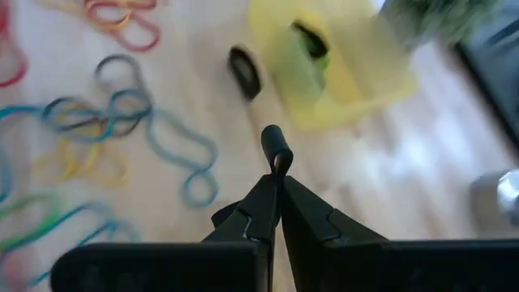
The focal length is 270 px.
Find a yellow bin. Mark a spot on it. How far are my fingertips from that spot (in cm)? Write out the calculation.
Where the fingertips would meet: pixel (284, 189), depth ~ 10.9 cm
Yellow bin: pixel (332, 94), depth ~ 31.4 cm
Forward = object depth - fingertip depth = 31.4 - 10.9 = 20.5 cm
Right of the fingertips ~ 7.8 cm
Down from the fingertips ~ -7.8 cm
Straight-line distance = sqrt(forward**2 + right**2 + down**2) = sqrt(20.5**2 + 7.8**2 + (-7.8)**2) = 23.3 cm
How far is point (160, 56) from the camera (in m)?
0.26
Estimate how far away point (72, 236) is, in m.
0.18
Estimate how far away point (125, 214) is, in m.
0.20
